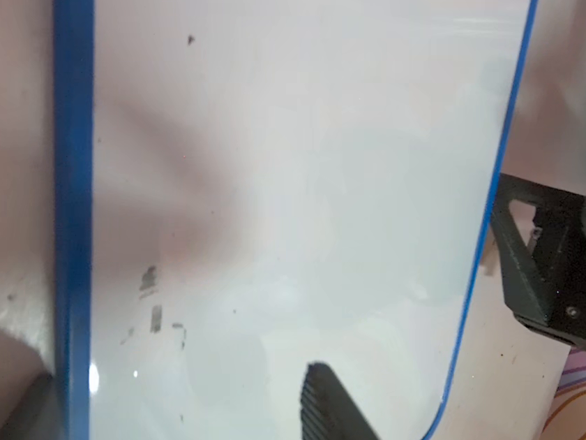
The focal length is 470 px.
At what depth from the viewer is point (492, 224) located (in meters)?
0.290

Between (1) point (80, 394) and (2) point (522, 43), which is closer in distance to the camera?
(1) point (80, 394)

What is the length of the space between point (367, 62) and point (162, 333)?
9.5 cm

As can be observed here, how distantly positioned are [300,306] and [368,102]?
0.214ft

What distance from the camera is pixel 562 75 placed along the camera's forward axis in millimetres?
334

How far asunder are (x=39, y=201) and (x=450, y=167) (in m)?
0.189

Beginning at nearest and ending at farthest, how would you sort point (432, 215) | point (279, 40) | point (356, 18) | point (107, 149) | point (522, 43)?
point (107, 149) → point (279, 40) → point (356, 18) → point (432, 215) → point (522, 43)

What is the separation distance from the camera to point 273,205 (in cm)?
13.5

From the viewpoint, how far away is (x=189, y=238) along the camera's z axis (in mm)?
114

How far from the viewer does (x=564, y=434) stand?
784mm

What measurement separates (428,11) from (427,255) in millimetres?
109

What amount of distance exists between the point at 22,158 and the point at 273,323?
99 mm

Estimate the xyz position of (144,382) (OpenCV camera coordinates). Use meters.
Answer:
(-0.037, 0.038, 0.118)

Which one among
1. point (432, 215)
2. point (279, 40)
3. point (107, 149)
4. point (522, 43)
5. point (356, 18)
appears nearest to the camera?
point (107, 149)

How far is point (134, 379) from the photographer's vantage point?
0.115m

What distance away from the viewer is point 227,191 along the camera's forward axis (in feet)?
0.389

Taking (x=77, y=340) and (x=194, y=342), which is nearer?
(x=77, y=340)

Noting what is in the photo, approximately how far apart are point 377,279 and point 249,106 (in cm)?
10.8

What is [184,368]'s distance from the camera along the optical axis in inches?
5.08

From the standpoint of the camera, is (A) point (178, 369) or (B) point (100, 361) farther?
(A) point (178, 369)

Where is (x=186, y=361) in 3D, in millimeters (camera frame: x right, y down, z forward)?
(-29, 35, 129)

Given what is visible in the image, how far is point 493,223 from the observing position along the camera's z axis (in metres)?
0.287

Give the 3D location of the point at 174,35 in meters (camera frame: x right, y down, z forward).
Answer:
(-0.024, -0.035, 0.089)
